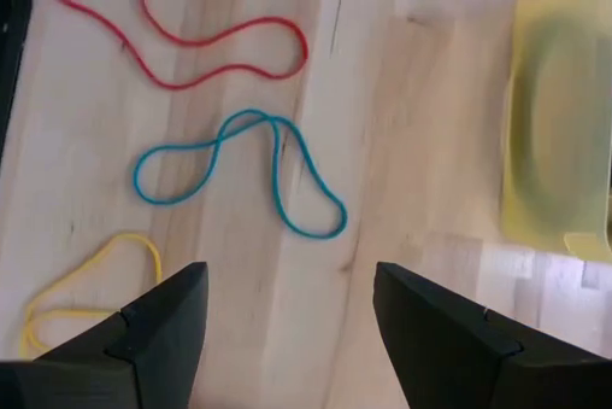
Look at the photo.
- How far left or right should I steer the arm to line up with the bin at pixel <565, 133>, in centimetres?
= right: 15.7
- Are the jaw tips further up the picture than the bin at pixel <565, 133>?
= no
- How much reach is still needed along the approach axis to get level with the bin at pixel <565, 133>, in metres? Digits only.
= 0.122
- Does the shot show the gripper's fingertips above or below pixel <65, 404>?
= above
